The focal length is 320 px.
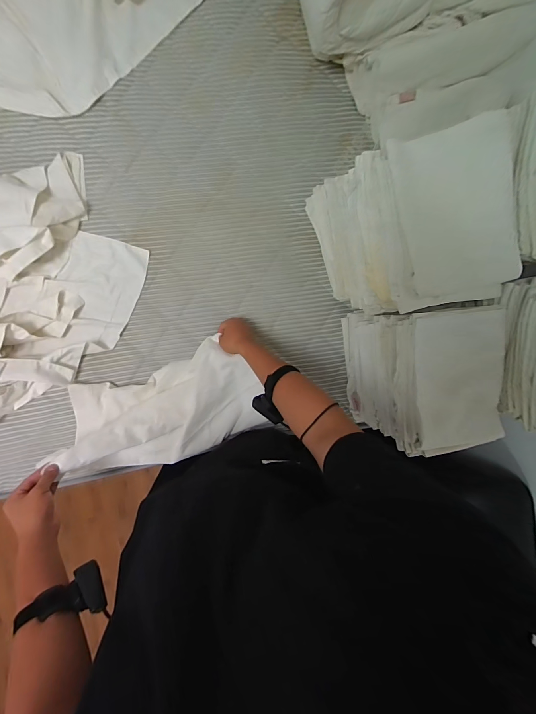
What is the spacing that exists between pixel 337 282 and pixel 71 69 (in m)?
0.766

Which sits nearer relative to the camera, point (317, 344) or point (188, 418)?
point (188, 418)

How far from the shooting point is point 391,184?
0.523 m

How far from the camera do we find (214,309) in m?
0.811

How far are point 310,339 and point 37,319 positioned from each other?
63.9 centimetres

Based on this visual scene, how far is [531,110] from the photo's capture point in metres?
0.489

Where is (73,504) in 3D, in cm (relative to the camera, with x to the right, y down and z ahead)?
(-84.4, 64.0, 137.7)

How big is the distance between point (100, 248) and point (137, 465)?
1.720 ft

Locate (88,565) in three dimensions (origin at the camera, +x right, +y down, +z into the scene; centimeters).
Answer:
(-28.2, 32.8, 49.7)

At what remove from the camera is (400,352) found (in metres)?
0.613

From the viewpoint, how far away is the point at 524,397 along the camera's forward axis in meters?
0.602

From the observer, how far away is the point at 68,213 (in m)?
0.699

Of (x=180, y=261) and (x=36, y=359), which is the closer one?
(x=36, y=359)

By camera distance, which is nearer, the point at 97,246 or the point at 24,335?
the point at 24,335

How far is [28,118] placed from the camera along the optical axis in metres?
0.705

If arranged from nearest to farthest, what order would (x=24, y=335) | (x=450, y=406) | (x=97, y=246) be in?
(x=450, y=406), (x=24, y=335), (x=97, y=246)

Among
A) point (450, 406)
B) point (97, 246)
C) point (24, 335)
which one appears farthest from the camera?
point (97, 246)

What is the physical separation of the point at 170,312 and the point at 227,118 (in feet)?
1.633

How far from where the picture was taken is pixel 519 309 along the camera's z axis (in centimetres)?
58.8

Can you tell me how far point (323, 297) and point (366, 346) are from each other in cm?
17.3

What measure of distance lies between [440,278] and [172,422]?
2.041ft

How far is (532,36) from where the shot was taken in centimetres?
64.3

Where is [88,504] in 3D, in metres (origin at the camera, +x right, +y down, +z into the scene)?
(-0.793, 0.653, 1.400)
